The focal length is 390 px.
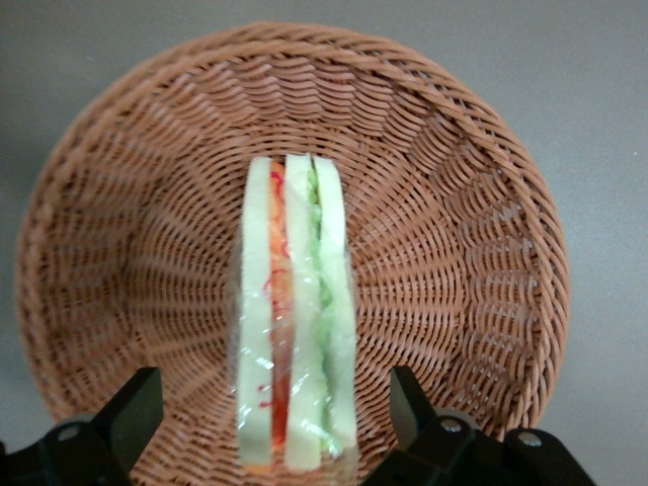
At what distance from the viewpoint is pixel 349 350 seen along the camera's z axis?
166 millimetres

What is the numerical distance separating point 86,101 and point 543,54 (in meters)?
0.28

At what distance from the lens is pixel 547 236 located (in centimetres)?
19.8

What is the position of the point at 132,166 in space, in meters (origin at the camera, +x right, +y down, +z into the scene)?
(-0.109, -0.046, 0.220)

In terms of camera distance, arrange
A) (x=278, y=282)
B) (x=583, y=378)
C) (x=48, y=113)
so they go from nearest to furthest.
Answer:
(x=278, y=282) < (x=48, y=113) < (x=583, y=378)

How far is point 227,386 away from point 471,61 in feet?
0.85

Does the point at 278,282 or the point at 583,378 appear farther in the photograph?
the point at 583,378

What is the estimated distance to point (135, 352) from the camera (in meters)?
0.26

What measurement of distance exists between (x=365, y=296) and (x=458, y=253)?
63mm

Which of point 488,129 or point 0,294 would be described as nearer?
point 488,129

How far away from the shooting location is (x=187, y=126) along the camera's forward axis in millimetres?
219

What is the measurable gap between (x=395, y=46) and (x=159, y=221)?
16.7 cm

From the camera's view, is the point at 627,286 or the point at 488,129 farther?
the point at 627,286

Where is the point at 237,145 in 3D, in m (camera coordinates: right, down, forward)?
(-0.053, -0.061, 0.232)

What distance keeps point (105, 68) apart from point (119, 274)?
0.13 m

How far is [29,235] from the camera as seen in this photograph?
20.3 cm

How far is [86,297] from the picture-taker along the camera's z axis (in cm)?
23.3

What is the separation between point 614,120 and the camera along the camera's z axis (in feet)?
0.79

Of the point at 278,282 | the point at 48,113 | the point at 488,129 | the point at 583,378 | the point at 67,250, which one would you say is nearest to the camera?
the point at 278,282

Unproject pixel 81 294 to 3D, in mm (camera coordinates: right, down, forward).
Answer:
(-145, 27, 230)

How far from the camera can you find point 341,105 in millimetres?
214

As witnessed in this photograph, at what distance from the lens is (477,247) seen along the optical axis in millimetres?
228

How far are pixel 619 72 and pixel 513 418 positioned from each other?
0.704 feet
